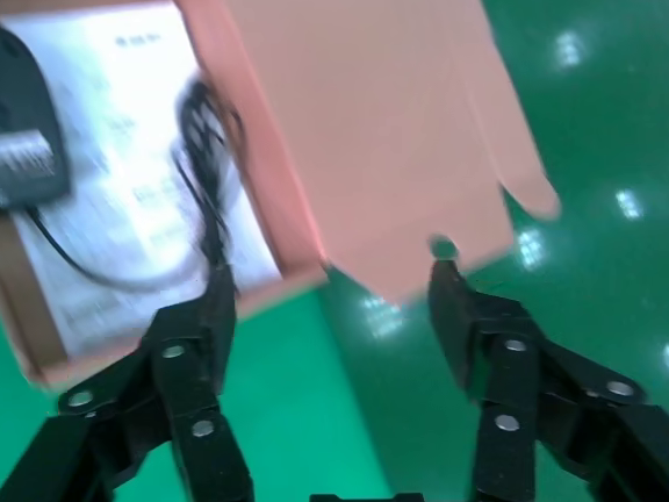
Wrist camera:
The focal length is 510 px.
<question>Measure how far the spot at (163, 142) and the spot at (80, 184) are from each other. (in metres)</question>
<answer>Roughly 0.063 m.</answer>
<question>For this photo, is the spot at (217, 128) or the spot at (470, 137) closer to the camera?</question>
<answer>The spot at (217, 128) is closer to the camera.</answer>
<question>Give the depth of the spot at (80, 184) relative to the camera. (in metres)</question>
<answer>0.308 m or so.</answer>
